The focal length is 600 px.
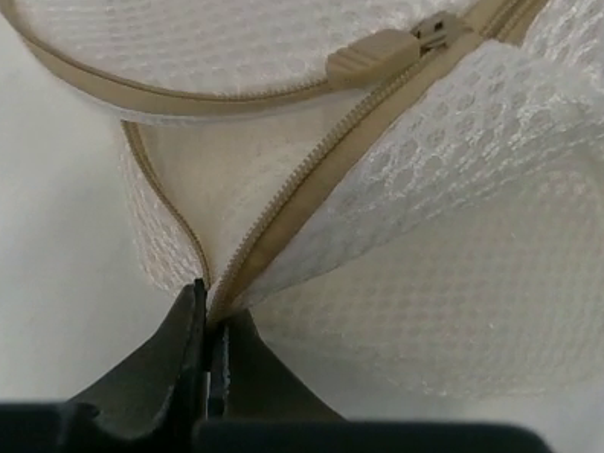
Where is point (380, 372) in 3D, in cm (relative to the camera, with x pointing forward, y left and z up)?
(16.7, -2.1, -4.0)

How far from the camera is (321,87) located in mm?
117

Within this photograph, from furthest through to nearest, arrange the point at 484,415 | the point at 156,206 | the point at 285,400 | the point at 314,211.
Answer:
the point at 484,415 → the point at 156,206 → the point at 314,211 → the point at 285,400

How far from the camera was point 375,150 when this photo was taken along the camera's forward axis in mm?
107

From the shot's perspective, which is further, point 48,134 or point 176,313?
point 48,134

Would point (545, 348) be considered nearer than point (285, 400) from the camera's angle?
No

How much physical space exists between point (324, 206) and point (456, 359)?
85 mm

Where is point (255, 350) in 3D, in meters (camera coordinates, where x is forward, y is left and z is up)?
(0.102, 0.008, -0.021)

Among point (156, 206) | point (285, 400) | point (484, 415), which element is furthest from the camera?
point (484, 415)

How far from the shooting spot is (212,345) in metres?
0.10

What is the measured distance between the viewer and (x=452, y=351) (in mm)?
170

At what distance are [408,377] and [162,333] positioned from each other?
84 mm

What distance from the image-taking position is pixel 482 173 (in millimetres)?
112

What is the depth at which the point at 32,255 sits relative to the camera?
0.15m

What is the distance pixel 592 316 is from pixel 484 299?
3.9 centimetres

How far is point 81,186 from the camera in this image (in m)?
0.16

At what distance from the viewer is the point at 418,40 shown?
0.11 m

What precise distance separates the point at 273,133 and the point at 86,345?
7.3 centimetres

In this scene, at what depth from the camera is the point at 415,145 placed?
0.11 meters

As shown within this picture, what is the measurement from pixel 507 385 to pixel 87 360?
11.7 cm

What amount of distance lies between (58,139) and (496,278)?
12.8 centimetres

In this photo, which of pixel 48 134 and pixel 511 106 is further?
pixel 48 134

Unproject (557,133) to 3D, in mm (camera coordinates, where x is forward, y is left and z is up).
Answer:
(112, -45, 17)
